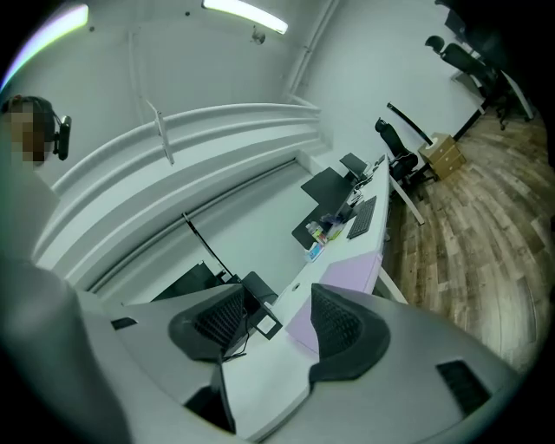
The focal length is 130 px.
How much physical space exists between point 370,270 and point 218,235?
3.633 ft

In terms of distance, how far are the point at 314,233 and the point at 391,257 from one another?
106.7 centimetres

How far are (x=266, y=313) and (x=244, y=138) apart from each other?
1.662 m

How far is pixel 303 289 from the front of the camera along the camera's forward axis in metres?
0.632

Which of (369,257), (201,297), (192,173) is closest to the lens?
(201,297)

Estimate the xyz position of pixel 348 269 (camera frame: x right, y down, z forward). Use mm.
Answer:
(242, 165, 389)

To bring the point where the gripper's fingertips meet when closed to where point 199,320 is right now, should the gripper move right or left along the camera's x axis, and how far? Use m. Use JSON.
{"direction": "left", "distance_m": 0.034}

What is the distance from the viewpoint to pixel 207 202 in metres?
1.186

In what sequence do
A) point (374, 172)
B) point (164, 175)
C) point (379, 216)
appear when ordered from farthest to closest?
point (374, 172) > point (164, 175) > point (379, 216)

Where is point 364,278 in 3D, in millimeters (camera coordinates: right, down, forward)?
(232, 154, 287)

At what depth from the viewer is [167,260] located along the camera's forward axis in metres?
0.865

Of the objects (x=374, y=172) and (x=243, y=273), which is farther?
(x=374, y=172)

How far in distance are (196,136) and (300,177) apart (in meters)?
1.403

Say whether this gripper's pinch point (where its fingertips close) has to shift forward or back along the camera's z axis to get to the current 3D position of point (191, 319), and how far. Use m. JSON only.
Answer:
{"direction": "back", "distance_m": 0.057}

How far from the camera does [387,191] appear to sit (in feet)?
2.373

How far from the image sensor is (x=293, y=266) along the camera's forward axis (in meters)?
1.161

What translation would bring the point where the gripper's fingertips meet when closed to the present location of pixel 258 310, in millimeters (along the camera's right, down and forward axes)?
(-61, 316, 359)

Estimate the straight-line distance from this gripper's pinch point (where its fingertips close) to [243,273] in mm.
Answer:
1024

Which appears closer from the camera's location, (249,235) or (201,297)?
(201,297)

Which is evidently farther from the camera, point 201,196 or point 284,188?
point 284,188

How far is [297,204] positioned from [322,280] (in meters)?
1.158

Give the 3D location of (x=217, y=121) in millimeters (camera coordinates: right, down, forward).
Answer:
(-743, -1249, 1354)

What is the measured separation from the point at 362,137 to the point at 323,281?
2608mm

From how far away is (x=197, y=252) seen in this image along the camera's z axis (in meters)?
0.978

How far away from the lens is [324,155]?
6.688ft

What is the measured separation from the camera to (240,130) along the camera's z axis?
3.604ft

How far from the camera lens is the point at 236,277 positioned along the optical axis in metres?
0.692
